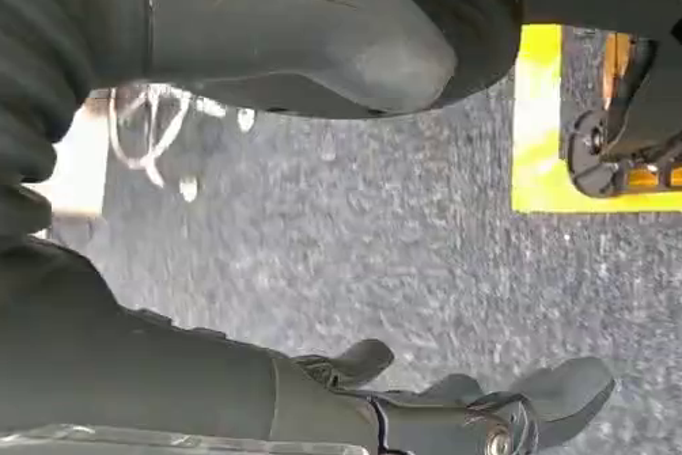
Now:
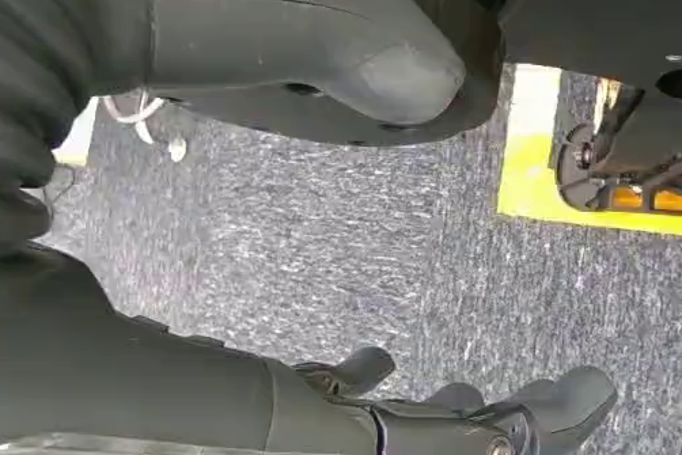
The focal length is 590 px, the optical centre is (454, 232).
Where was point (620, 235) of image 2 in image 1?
[639, 218]
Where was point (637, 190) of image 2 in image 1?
[652, 169]
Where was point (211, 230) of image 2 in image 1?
[229, 263]
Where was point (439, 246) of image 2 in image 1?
[458, 251]
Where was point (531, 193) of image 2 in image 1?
[545, 187]
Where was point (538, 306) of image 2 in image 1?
[564, 299]
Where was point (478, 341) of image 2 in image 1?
[508, 342]
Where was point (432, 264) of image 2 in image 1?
[453, 270]
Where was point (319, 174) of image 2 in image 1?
[331, 195]
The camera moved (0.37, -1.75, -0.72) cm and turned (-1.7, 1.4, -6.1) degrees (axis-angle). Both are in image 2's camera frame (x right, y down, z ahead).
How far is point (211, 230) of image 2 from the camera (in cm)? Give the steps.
In image 1: (229, 263)
Lens distortion: small
Corrected for the turn = (229, 263) rotated by (1.7, -1.4, 6.1) degrees = (211, 221)
Parallax in y = 221 - 230 = -9 px, too small to triangulate
Depth: about 110.3 cm
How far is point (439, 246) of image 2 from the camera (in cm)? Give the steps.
In image 1: (458, 251)
Lens distortion: small
Corrected for the turn = (458, 251) rotated by (1.7, -1.4, 6.1) degrees = (443, 233)
Parallax in y = 233 - 246 = -13 px
Pixels from centre = 233 - 232 = 1 px
Depth = (focal length * move down - pixels from centre * move ahead) / parallax = (590 * (-1.75) - 1 * (-0.72)) / (-13) = (-1032.5 - (-0.72)) / (-13) = -1031.78 / (-13) = 79.4 cm
